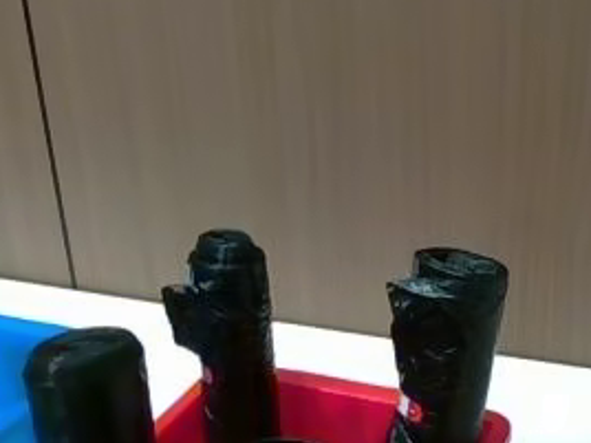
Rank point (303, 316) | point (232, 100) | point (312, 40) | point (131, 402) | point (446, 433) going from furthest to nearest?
point (303, 316)
point (232, 100)
point (312, 40)
point (446, 433)
point (131, 402)

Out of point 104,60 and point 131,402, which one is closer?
point 131,402

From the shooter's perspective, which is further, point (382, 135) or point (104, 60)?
point (104, 60)

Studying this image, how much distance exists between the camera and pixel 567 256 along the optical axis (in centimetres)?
58.9

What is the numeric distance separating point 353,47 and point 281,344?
0.23 meters

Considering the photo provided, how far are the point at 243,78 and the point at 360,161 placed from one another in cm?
10.6

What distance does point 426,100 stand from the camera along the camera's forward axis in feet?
1.95

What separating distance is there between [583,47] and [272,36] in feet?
0.72

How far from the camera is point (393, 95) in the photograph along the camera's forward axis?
0.60 metres

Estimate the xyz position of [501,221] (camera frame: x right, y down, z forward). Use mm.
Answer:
(146, 0, 601)

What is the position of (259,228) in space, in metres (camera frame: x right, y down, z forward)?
(-0.027, 0.005, 0.690)

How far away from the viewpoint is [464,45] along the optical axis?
1.863ft

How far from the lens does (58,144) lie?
74.3 centimetres

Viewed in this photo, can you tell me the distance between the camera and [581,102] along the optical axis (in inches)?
21.56

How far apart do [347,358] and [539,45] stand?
268 millimetres

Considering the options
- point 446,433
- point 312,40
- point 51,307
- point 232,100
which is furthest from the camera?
point 51,307

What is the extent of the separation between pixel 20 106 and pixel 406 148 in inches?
13.02

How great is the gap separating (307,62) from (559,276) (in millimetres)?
234

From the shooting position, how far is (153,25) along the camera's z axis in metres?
0.67

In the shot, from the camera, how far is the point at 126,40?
26.75 inches

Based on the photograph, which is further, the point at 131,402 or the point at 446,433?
the point at 446,433

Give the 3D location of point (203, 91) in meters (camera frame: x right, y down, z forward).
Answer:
(-0.067, -0.098, 0.667)

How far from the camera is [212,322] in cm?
44.4
